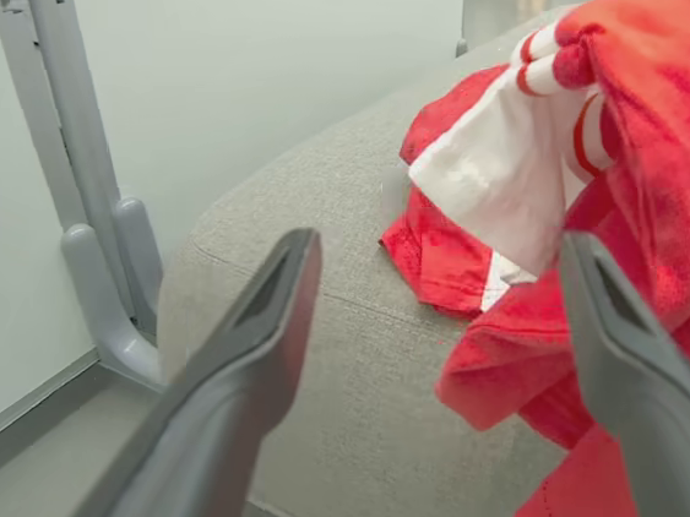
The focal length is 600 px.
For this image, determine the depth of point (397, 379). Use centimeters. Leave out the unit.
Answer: 38.7
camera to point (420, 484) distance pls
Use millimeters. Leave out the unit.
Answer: 398
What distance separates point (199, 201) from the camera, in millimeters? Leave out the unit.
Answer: 865
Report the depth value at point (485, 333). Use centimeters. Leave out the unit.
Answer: 18.3
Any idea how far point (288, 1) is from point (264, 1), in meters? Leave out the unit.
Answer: 0.054
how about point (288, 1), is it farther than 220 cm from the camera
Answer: No.
